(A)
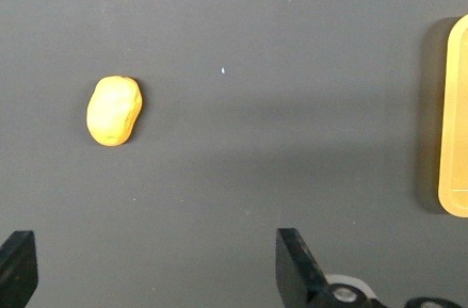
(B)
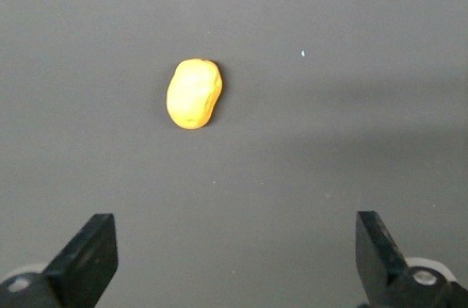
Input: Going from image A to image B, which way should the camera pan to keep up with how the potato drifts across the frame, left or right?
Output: right
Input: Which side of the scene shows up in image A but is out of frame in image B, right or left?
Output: right
